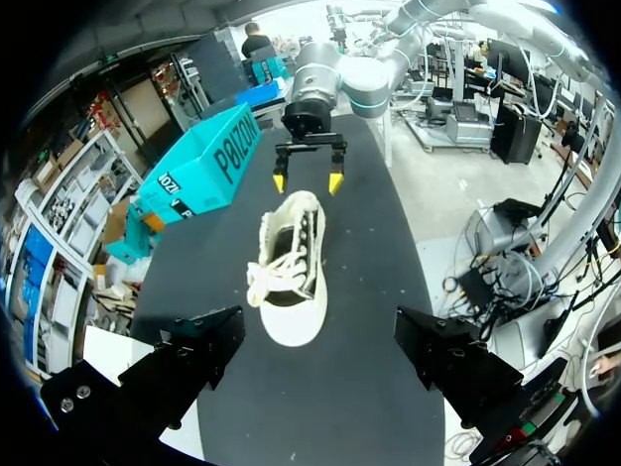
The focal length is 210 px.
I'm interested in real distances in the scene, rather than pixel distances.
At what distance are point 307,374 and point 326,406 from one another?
0.182 feet

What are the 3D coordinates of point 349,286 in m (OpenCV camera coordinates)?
(0.060, 0.081, 0.309)

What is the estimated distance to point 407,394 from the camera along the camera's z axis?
0.190 m

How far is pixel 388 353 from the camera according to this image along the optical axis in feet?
0.766

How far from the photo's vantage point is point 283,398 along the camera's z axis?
0.743ft

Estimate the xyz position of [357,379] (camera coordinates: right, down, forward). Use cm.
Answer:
(6.1, 19.3, 22.3)

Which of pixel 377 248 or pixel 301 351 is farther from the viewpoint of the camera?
pixel 377 248

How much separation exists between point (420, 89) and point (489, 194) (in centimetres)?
210.5

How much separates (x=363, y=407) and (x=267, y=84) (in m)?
1.716

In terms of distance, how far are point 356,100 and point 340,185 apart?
0.693ft

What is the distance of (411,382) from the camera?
0.199m

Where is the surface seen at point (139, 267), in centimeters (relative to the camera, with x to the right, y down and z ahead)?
(-147.0, 28.1, 133.5)

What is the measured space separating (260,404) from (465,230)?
116.2 cm

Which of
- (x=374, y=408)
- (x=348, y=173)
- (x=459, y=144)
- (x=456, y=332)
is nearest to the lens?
(x=456, y=332)

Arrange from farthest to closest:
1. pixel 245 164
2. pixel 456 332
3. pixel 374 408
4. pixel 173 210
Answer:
pixel 245 164, pixel 173 210, pixel 374 408, pixel 456 332

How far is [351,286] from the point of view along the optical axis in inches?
12.15

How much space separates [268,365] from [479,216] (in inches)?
40.44

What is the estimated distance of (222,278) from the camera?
38.2cm

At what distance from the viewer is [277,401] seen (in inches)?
8.85

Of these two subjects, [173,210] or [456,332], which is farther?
[173,210]

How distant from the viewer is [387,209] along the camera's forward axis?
14.89 inches

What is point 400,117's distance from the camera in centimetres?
201.8

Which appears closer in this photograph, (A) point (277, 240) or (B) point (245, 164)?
(A) point (277, 240)
